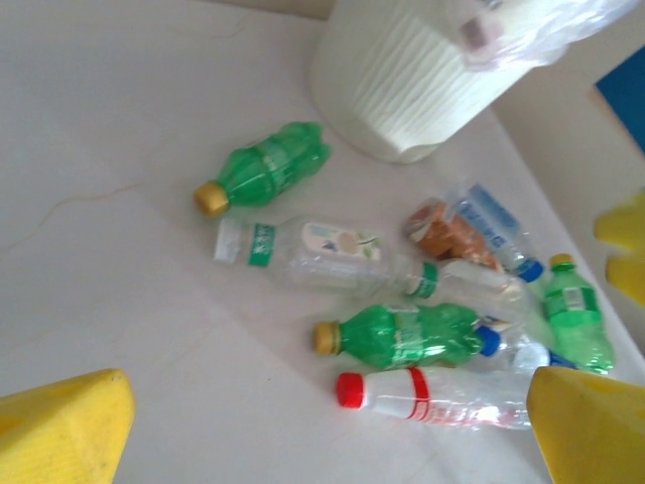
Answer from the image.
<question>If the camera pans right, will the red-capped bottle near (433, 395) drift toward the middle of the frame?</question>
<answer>yes</answer>
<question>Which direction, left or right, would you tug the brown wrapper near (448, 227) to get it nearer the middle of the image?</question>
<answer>left</answer>
